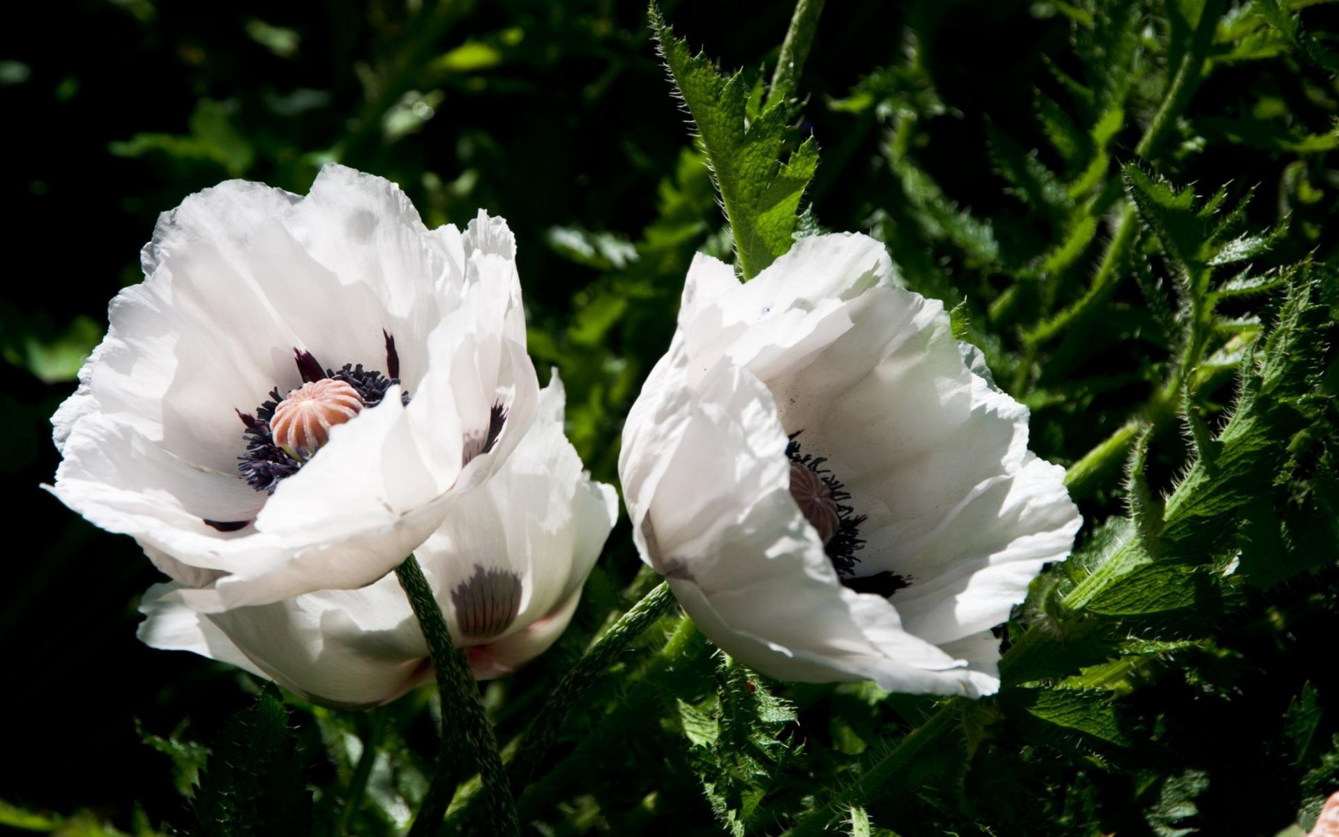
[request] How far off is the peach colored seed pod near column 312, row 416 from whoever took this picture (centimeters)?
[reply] about 45.2 cm
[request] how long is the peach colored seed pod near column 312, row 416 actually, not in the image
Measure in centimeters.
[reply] about 2.4 cm
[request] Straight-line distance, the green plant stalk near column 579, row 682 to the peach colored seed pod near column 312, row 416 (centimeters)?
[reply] about 9.3 cm
